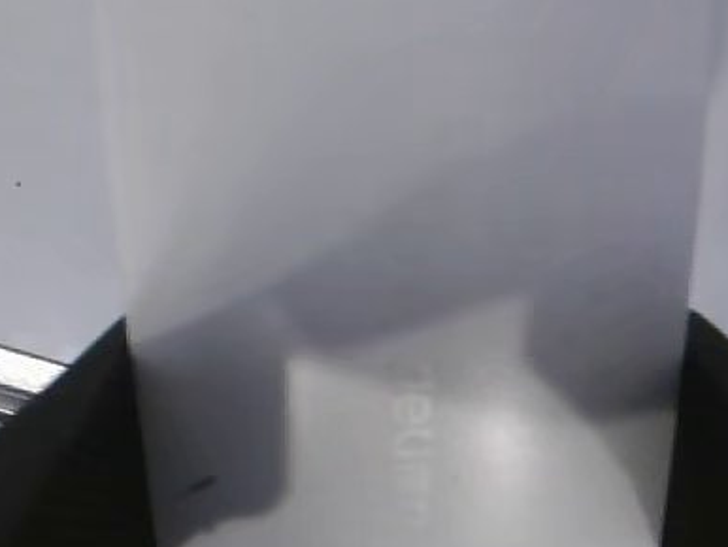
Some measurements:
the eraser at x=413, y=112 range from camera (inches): 3.8
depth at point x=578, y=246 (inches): 4.0
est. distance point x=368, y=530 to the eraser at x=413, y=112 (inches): 2.1
